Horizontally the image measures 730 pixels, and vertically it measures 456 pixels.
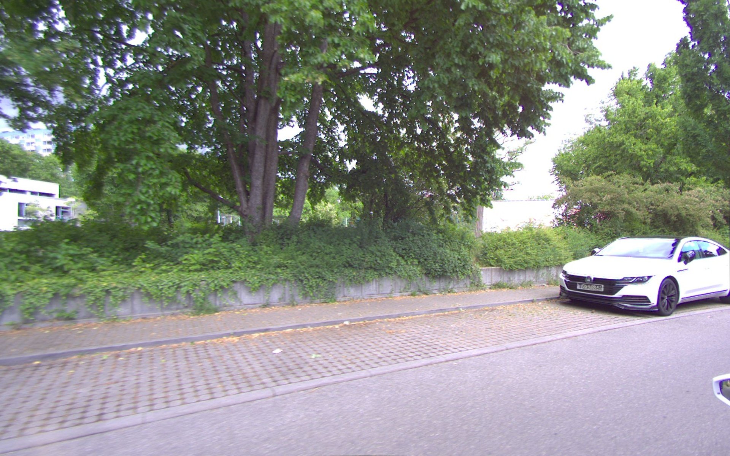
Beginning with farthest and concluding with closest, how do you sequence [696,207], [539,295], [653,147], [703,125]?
[653,147] > [696,207] > [703,125] > [539,295]

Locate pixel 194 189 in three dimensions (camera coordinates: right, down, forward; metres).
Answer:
(-5.81, -1.34, 12.55)

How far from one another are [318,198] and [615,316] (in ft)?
32.3

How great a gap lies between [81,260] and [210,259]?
194 cm

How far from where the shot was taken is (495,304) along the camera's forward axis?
743 centimetres

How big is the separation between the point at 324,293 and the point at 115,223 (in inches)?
237

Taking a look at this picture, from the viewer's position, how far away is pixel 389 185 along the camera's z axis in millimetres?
11377

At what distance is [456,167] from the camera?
1082 centimetres

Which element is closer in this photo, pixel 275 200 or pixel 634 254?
pixel 634 254

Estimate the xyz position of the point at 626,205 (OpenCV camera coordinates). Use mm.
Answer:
(9022, -866, 13068)

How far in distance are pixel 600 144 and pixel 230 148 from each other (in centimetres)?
2094

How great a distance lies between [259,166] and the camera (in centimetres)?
926

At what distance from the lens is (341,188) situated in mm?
13414

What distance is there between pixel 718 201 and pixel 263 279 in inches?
780

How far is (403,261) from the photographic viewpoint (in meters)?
8.48

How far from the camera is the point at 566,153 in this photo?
24.8m

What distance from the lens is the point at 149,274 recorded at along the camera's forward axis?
6.08 m

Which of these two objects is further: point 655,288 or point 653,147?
point 653,147

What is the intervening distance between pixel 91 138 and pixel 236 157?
163 inches

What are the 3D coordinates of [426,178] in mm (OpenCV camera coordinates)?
(1877, -1629, 12050)

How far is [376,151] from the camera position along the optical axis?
430 inches

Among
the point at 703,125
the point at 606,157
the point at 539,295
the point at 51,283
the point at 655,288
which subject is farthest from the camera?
the point at 606,157

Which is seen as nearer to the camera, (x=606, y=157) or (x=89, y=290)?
(x=89, y=290)
